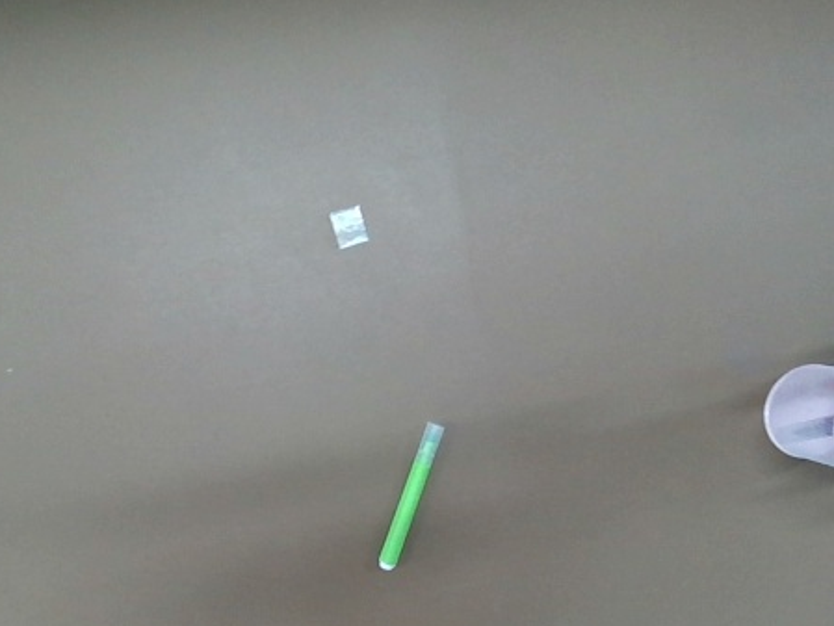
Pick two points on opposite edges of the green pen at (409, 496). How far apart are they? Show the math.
Actual size ≈ 13.3 cm
Edge pixels: (384, 569), (436, 424)
Size in the image = √((436 − 384)² + (569 − 424)²) = 154 px
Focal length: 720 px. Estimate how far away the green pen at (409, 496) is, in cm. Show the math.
Distance = focal length × actual size ÷ size in the image = 720 × 13.3 ÷ 154 = 62.2 cm
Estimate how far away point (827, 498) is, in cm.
62.6
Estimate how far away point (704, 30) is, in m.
0.554
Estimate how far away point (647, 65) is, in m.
0.558
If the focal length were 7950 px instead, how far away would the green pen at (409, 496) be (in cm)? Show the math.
Distance = focal length × actual size ÷ size in the image = 7950 × 13.3 ÷ 154 = 686.6 cm
